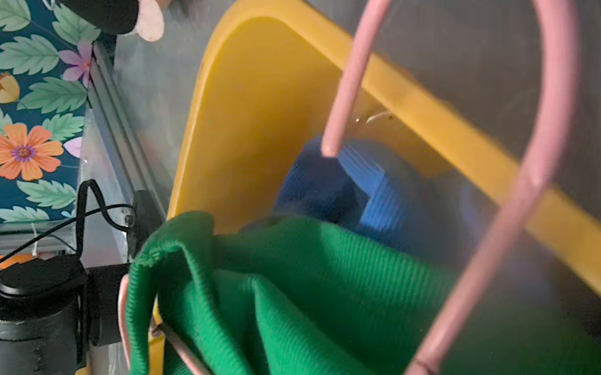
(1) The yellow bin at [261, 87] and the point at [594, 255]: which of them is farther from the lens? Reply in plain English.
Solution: My answer is the yellow bin at [261, 87].
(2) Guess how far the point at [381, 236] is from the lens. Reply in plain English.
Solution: Roughly 127 mm from the viewpoint.
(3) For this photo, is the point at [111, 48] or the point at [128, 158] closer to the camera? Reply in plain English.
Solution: The point at [128, 158] is the nearer one.
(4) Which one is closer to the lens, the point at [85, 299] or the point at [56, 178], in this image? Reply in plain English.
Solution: The point at [85, 299], by the look of it.
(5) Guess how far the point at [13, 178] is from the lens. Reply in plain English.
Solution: I'd estimate 665 mm.
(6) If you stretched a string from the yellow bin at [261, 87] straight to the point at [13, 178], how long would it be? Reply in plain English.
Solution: ~611 mm
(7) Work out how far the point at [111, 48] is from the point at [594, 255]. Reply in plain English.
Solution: roughly 612 mm
